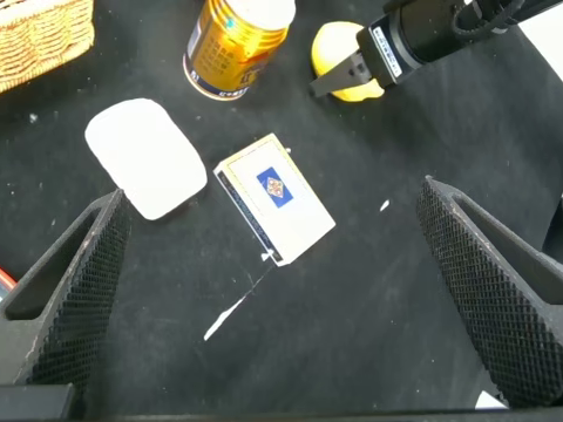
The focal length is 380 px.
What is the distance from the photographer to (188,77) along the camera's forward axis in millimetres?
319

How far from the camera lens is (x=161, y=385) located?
238 mm

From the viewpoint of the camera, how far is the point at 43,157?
0.243m

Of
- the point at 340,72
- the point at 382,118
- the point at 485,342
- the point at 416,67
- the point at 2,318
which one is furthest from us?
the point at 382,118

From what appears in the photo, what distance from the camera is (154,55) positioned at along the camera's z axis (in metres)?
0.310

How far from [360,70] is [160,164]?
0.184 m

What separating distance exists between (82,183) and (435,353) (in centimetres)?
33.8

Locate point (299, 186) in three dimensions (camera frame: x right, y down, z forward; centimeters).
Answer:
(1.4, -2.0, 32.2)

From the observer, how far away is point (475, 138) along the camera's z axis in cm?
50.3

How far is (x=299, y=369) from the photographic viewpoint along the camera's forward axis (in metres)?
0.290

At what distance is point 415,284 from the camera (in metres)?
0.379

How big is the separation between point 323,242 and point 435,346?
14.8 cm

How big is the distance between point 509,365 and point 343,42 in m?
0.338

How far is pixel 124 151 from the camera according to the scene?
255 millimetres

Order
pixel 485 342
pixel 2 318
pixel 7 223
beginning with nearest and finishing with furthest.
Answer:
pixel 2 318
pixel 485 342
pixel 7 223

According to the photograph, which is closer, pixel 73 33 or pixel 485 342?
pixel 485 342

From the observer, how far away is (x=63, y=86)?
10.42 inches

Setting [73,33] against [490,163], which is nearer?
[73,33]

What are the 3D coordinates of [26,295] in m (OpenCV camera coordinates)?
(-0.052, 0.017, 0.072)

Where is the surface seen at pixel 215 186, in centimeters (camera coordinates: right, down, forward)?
(-5.4, -1.9, 30.1)

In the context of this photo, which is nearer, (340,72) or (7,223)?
(7,223)

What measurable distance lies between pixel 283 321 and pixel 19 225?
19.7cm

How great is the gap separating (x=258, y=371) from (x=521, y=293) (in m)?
0.223
